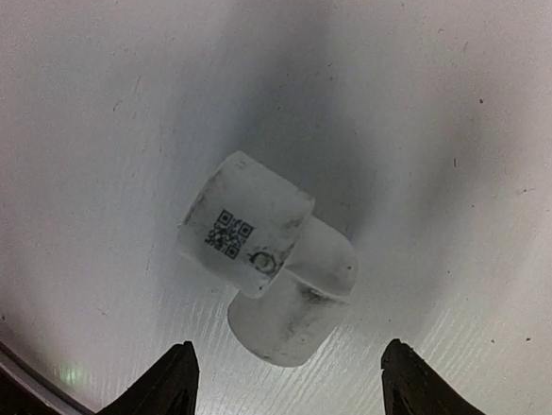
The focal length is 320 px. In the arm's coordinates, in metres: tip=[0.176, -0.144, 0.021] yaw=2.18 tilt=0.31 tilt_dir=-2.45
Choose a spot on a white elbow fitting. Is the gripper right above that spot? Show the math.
White elbow fitting: at (269, 259)
Where the gripper would land: (294, 359)
Error right in the picture ≈ -0.006 m
Error up in the picture ≈ 0.037 m
Picture right, in the arm's axes = (cos(yaw), sin(yaw)) = (cos(2.18), sin(2.18)) = (-0.572, 0.820)
Picture up, in the arm's axes = (-sin(yaw), cos(yaw)) = (-0.820, -0.572)
Move = error right × picture right + error up × picture up = -0.006 × (-0.572, 0.820) + 0.037 × (-0.820, -0.572) = (-0.027, -0.026) m
Goal = tip + move = (0.176, -0.144) + (-0.027, -0.026) = (0.149, -0.170) m
Distance to move = √((-0.027)² + (-0.026)²) = 0.037 m
Lined up (within 0.02 m)? 0.037 ≥ 0.02, so no
